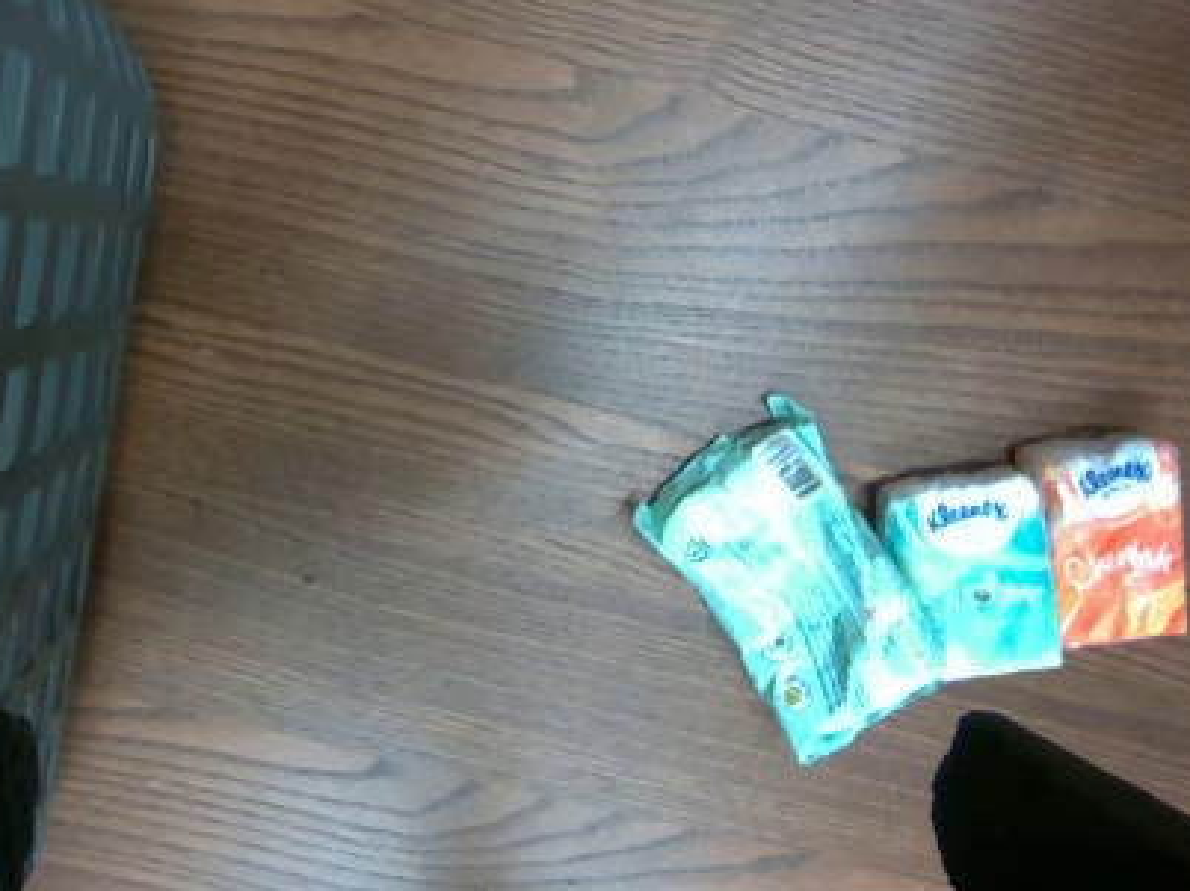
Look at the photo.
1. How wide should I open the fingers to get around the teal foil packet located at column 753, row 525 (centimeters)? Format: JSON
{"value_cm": 6.5}
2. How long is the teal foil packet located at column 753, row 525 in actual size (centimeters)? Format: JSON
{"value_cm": 11.6}
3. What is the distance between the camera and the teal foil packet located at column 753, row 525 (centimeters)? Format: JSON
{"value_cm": 35.7}
